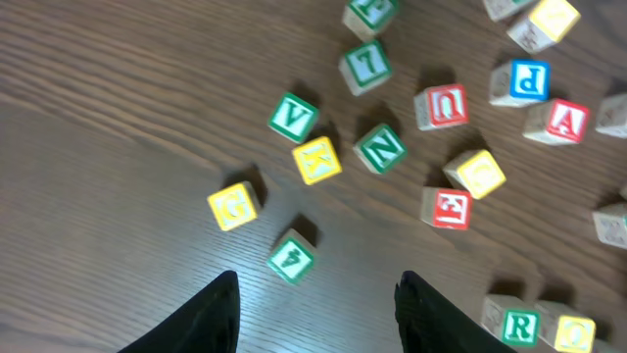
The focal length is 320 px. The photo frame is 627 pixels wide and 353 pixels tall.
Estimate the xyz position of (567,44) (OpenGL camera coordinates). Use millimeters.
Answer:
(225, 119, -281)

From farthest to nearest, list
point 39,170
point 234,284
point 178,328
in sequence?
point 39,170 → point 234,284 → point 178,328

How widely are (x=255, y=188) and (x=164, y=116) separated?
3.99 inches

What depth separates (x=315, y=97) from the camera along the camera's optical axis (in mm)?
279

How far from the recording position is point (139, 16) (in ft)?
0.894

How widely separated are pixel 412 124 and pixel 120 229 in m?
0.276

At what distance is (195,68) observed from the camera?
0.903 ft

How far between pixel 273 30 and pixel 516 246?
29.1 cm

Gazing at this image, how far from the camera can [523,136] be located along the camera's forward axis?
284mm

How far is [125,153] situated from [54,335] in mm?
177

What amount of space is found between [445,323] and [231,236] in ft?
0.793

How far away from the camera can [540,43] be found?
0.866ft

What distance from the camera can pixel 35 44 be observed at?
27.1cm

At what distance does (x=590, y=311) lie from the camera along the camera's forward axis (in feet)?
0.959

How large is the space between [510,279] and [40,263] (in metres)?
0.424

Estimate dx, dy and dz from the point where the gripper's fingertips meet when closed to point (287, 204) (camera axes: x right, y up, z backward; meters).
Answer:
(-0.024, 0.010, -0.186)

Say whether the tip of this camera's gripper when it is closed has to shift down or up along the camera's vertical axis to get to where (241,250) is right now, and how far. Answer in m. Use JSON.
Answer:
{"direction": "down", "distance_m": 0.031}

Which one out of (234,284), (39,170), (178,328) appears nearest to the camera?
(178,328)

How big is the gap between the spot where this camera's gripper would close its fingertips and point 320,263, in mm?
194

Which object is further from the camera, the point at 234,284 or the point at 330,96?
the point at 330,96

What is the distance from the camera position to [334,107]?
0.916 ft

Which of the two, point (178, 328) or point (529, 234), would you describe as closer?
point (178, 328)

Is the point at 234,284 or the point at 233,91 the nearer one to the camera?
the point at 234,284

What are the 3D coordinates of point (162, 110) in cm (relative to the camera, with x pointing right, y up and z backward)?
(-13.4, 5.8, -27.6)

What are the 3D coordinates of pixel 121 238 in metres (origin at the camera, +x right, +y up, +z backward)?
(-0.172, -0.054, -0.280)

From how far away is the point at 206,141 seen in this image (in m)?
0.278

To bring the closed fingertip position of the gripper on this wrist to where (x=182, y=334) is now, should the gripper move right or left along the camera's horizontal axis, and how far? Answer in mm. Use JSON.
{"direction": "left", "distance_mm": 24}
